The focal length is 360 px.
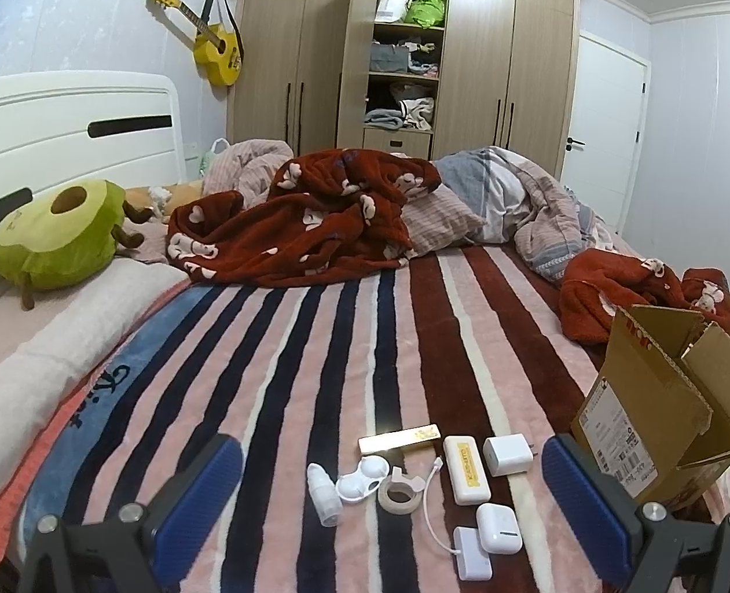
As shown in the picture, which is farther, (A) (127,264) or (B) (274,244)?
(B) (274,244)

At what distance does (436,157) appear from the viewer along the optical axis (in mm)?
2043

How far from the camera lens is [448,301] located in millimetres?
684

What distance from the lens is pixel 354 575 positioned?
0.753 ft

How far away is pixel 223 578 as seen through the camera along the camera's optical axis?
215mm

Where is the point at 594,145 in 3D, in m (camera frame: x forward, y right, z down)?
(2.309, 1.851, -1.321)

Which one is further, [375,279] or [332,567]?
[375,279]

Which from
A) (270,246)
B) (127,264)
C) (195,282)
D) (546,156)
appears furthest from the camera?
(546,156)

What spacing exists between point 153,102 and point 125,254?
3.094ft

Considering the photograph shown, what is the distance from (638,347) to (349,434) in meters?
0.313

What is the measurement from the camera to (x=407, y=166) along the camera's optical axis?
0.871 metres

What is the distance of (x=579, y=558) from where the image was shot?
21.8 cm

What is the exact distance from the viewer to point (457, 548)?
0.806ft

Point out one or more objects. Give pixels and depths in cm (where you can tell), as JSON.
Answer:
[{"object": "white-and-yellow power bank", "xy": [465, 469], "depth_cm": 31.7}, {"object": "open cardboard box", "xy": [667, 393], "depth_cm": 20.4}, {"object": "earbud case", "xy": [499, 529], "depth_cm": 24.7}, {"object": "avocado plush", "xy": [62, 231]}, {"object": "gold bar", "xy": [399, 437], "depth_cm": 35.5}, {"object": "tape roll", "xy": [399, 497], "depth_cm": 30.2}]

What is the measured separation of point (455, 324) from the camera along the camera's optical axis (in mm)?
592

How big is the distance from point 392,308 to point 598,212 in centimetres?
287.4

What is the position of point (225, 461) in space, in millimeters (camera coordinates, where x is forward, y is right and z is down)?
(95, -44, 50)

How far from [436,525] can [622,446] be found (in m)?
0.202
